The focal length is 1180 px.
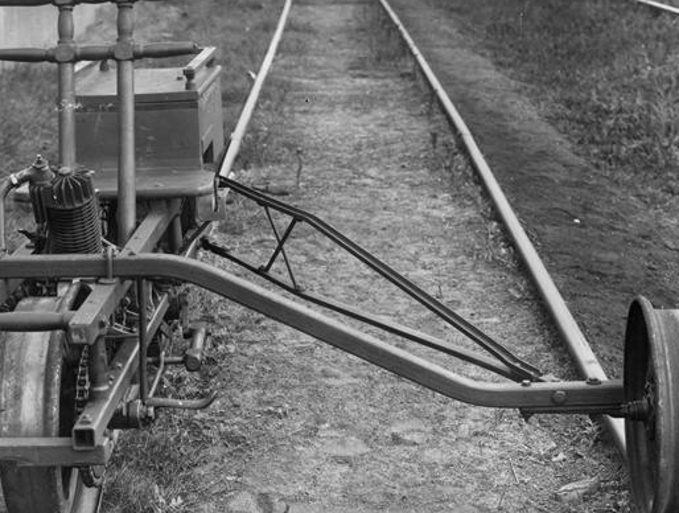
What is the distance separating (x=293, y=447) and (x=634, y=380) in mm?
1404

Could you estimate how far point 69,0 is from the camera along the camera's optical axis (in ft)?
13.2

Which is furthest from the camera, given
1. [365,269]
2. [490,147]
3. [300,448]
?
[490,147]

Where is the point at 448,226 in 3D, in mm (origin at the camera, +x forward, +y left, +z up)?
(8079, -738, 203)

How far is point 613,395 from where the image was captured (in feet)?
13.9

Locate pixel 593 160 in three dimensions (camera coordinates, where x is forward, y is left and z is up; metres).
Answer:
(10.35, -2.20, 0.83)

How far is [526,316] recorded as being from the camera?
6.36m

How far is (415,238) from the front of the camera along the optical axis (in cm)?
782

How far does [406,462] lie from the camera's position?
4784 mm

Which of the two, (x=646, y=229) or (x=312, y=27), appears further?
(x=312, y=27)

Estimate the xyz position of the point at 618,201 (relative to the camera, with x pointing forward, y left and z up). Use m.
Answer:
(8.97, -2.09, 0.41)

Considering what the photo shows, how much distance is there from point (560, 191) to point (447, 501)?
515cm

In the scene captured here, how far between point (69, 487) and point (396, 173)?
19.8 ft

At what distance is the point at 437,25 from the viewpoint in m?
20.8

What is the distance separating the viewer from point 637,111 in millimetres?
11519

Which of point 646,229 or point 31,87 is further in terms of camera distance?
point 31,87

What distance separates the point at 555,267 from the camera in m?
7.32

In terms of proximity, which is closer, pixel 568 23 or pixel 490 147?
pixel 490 147

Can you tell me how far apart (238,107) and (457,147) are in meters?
2.75

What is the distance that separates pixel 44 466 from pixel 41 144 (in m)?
6.71

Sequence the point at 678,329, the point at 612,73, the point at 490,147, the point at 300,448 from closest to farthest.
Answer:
the point at 678,329 → the point at 300,448 → the point at 490,147 → the point at 612,73

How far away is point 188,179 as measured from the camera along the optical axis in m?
4.90

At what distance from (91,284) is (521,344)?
2657 mm
